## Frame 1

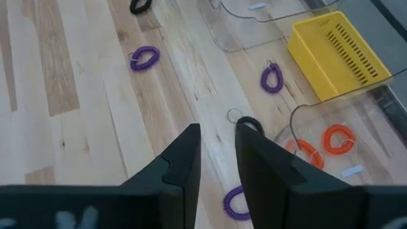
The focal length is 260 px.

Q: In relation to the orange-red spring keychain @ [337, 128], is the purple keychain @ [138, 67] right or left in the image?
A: Left
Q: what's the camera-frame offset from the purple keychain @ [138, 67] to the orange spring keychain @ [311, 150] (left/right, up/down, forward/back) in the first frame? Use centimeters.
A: 27.9 cm to the right, 13.4 cm down, 3.8 cm back
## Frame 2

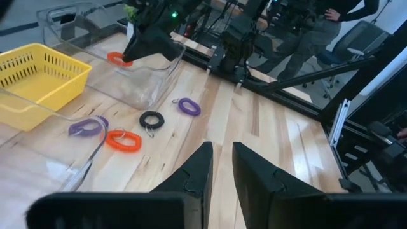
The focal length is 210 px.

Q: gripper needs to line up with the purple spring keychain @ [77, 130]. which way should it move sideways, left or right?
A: Left
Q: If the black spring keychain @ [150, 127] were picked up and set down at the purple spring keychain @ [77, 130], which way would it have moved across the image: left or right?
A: Left
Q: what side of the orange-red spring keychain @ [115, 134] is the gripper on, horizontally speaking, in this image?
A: Right
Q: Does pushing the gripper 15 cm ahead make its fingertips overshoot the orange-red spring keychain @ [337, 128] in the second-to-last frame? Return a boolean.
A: False
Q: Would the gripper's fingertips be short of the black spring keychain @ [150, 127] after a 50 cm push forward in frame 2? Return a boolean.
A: False
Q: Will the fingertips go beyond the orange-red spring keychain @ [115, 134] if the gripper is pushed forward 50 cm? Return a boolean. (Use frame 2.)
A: True
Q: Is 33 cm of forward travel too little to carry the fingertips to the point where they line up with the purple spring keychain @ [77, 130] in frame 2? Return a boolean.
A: False
